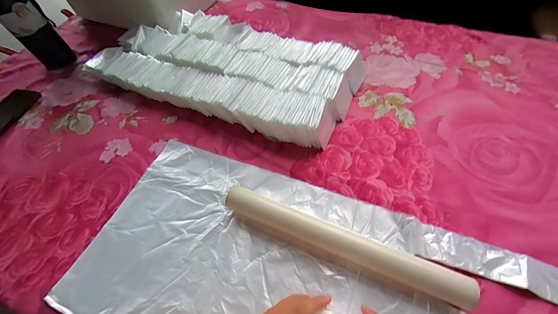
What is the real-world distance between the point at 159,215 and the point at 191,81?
0.289 m

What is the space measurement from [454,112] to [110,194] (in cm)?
69.2

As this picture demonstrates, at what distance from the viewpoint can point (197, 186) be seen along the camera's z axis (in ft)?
1.445

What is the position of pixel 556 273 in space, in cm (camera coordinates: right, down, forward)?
(38.2, 16.1, 33.2)

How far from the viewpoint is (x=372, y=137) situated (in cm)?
47.9

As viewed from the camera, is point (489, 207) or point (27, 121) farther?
point (27, 121)

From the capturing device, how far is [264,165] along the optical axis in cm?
45.5

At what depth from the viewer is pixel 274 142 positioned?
486mm

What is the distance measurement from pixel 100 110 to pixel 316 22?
0.601 meters

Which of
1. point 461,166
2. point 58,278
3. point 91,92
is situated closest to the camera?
point 58,278

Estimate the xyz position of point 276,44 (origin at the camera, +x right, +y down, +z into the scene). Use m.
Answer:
(-0.006, -0.273, 0.587)

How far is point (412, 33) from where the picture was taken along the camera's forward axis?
640 millimetres

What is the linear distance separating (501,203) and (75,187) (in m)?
0.739

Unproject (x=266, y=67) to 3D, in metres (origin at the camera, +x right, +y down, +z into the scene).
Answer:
(-0.029, -0.201, 0.542)

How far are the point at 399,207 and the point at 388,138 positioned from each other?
14.2cm

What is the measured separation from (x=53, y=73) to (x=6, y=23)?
0.126m

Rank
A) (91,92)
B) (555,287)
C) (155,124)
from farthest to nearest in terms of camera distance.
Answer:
(91,92) → (155,124) → (555,287)

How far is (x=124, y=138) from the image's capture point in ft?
1.669

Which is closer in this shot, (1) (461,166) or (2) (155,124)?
(1) (461,166)

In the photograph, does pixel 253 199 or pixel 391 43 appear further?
pixel 391 43

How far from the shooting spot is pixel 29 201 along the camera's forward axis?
1.419 feet

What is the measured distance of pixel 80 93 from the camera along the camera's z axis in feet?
1.889

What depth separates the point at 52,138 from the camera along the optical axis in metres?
0.504
